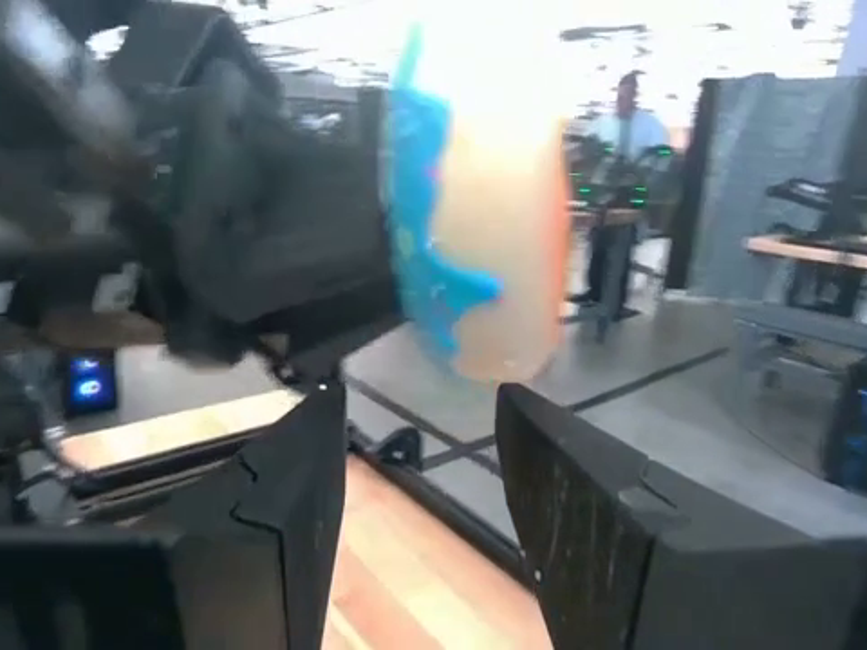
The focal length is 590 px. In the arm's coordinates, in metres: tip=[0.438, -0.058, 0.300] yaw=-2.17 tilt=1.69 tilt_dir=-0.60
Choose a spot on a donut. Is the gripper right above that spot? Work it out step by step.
Donut: pixel (477, 215)
Spot straight below the gripper: (418, 425)
Offset right in the picture ≈ 0.007 m
Offset up in the picture ≈ -0.009 m (measured in the arm's xy plane; from this camera angle, the point appears above the landing spot)
Picture right, in the arm's axes = (cos(yaw), sin(yaw)) = (cos(-2.17), sin(-2.17)) = (-0.564, -0.826)
Picture up, in the arm's axes = (-sin(yaw), cos(yaw)) = (0.826, -0.564)
Move = offset right × picture right + offset up × picture up = 0.007 × (-0.564, -0.826) + (-0.009) × (0.826, -0.564) = (-0.011, -0.001) m
Target = tip + move = (0.438, -0.058) + (-0.011, -0.001) = (0.427, -0.059) m
Distance to move = √((-0.011)² + (-0.001)²) = 0.011 m
Lined up (within 0.02 m)? 0.011 < 0.02, so yes
